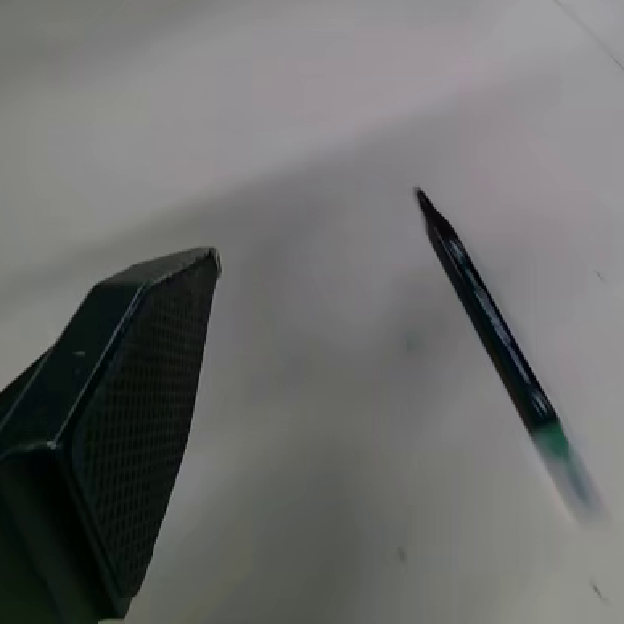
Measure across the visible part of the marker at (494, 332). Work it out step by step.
True span ≈ 13.6 cm
Endpoints: (418, 188), (590, 514)
Span in pixels = √((590 − 418)² + (514 − 188)²) = 369 px
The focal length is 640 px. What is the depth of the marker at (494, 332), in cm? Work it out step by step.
Depth = focal length × true span / span in pixels = 640 × 13.6 / 369 = 23.6 cm
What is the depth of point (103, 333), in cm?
6.8
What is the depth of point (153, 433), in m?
0.075
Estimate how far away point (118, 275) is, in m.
0.081
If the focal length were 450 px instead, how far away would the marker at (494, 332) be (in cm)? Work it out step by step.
Depth = focal length × true span / span in pixels = 450 × 13.6 / 369 = 16.6 cm
